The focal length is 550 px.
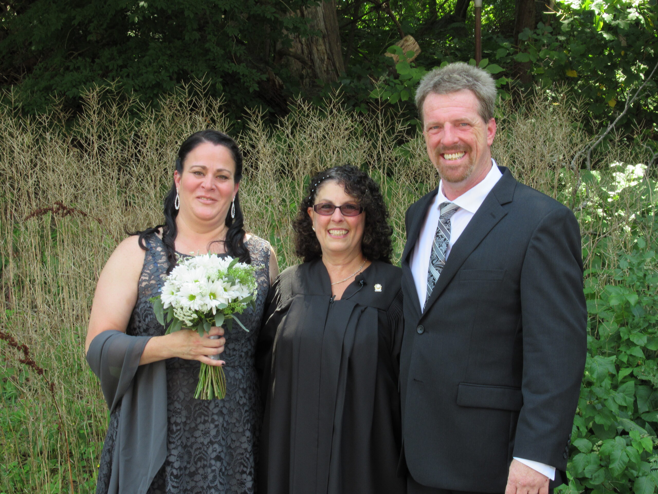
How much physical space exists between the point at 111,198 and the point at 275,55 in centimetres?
440

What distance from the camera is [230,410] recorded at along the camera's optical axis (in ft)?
7.80

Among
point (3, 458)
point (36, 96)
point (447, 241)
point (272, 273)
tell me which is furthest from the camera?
point (36, 96)

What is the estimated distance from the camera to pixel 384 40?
11.4 metres

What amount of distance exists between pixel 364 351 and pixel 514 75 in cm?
930

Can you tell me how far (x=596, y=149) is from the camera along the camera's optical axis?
7.01 meters

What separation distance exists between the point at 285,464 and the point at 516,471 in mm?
1021

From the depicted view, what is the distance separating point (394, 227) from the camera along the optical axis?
475 cm

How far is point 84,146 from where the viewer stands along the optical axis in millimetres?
6109

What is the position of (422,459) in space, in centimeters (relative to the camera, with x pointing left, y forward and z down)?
(-35, 205, 79)

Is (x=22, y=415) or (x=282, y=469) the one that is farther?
(x=22, y=415)

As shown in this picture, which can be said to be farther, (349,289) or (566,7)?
(566,7)

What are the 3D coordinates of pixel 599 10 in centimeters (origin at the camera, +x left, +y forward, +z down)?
(-314, 639, -274)

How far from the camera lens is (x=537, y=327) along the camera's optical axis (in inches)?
70.8

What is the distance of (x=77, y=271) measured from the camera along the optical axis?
188 inches

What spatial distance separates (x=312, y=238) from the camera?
278 cm

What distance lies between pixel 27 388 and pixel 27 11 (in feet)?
18.2

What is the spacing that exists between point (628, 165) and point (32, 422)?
16.8 feet

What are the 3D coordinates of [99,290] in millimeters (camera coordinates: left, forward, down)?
(960, 2307, 184)

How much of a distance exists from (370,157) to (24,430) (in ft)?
14.7

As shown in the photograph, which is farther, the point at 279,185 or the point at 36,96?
the point at 36,96

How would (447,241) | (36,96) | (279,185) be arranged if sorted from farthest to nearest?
(36,96), (279,185), (447,241)

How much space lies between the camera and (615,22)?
639 centimetres
